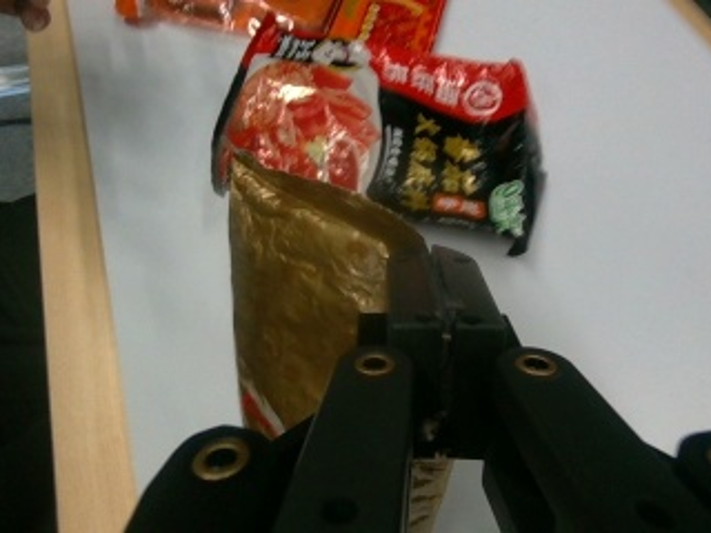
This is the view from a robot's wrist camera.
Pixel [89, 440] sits 256 mm from the camera.
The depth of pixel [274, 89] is 318 mm.
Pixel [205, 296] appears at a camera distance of 292 mm.
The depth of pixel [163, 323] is 284 mm.
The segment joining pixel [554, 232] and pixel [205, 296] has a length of 225 mm.
